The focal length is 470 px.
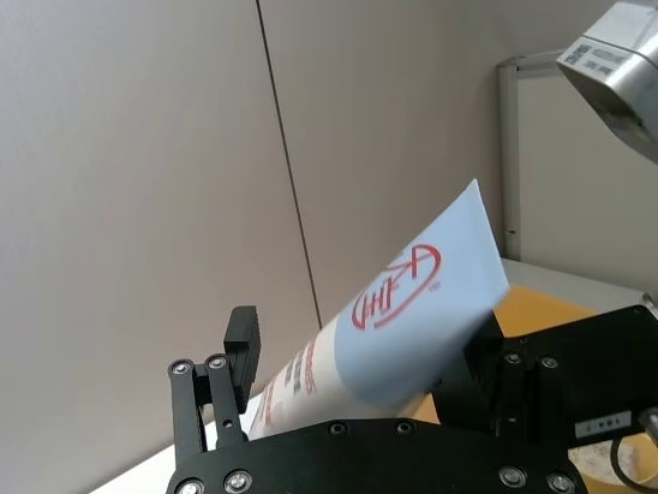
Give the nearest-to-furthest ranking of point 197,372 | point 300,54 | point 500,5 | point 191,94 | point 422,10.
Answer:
point 197,372 < point 191,94 < point 300,54 < point 422,10 < point 500,5

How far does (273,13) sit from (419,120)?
11.19 inches

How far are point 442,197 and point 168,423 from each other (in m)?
0.54

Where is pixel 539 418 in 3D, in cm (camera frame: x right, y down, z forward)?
(6.1, 5.0, 13.3)

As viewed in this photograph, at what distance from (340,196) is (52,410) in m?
0.42

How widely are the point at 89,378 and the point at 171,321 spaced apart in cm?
9.9

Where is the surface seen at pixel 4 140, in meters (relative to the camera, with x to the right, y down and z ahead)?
(-0.272, -0.089, 0.405)

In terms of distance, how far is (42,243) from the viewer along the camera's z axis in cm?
43.8

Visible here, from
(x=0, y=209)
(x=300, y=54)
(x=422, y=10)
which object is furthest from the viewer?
(x=422, y=10)

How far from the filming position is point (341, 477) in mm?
104

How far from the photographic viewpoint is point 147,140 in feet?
1.58

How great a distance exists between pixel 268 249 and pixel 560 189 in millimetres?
529

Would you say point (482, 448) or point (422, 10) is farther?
point (422, 10)

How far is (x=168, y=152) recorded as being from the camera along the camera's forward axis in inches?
19.58

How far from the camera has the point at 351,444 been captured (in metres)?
0.11

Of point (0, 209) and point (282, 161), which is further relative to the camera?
point (282, 161)

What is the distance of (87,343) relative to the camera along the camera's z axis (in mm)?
480

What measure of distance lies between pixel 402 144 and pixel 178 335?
1.368 ft

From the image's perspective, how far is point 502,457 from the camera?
0.10 metres

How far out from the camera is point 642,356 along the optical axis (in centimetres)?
17.0

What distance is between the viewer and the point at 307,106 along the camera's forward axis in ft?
1.94

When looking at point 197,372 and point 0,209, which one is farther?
point 0,209

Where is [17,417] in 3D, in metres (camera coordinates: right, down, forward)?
(-0.295, 0.162, 0.447)
